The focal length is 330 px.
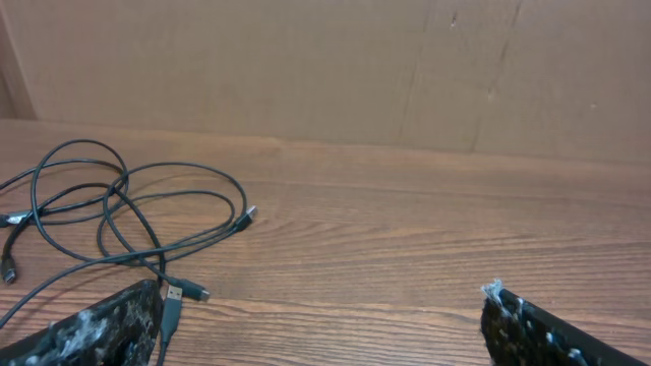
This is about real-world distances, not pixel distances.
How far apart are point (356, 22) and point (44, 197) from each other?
500mm

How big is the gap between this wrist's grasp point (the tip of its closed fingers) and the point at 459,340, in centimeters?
23.7

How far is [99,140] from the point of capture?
549 mm

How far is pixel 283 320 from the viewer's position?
28.1cm

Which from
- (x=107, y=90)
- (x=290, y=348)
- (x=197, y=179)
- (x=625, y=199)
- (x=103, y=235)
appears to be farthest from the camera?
(x=107, y=90)

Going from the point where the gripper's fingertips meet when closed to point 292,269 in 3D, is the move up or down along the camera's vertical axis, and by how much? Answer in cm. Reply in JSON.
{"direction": "down", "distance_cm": 5.3}

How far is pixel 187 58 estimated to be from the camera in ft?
1.814

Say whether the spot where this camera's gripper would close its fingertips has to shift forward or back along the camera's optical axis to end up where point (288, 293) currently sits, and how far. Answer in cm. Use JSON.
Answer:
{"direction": "forward", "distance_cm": 21.2}

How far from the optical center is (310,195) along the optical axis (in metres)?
0.457

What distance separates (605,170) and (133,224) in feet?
2.576

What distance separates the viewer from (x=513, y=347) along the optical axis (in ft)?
0.268

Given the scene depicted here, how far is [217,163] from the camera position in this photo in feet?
1.690

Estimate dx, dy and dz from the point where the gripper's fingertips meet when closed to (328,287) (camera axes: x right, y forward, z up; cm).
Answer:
(0.2, 22.2, -6.6)

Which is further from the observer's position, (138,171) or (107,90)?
(107,90)

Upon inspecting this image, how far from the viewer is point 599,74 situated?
57.5cm

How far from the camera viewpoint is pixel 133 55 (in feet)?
1.802

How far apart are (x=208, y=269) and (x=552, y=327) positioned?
1.007ft

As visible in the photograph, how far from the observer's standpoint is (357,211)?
0.432 m

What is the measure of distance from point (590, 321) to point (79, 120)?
801 millimetres

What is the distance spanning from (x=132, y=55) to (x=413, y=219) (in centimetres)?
52.4

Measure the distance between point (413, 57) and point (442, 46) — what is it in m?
0.051

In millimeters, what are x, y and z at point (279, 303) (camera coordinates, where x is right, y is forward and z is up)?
(-43, 296, -107)

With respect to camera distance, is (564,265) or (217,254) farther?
(564,265)

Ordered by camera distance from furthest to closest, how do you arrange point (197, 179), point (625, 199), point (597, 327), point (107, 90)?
1. point (107, 90)
2. point (625, 199)
3. point (197, 179)
4. point (597, 327)

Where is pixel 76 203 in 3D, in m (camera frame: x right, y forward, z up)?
(-0.298, 0.389, -0.024)

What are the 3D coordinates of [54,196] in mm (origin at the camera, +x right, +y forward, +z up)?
(-327, 393, -15)
